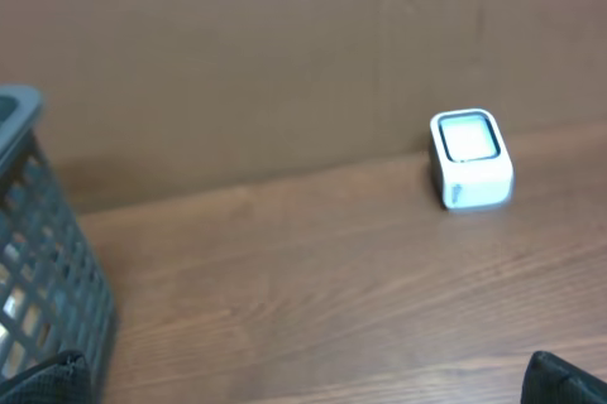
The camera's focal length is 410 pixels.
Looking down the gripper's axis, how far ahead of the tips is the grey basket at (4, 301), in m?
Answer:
Around 0.168 m forward.
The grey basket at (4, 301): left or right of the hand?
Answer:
Left for the grey basket at (4, 301).
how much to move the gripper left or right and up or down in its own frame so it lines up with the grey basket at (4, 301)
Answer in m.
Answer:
It's 0.212 m left and 0.103 m down.
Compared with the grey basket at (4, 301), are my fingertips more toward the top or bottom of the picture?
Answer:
The fingertips are closer to the bottom edge than the grey basket at (4, 301).
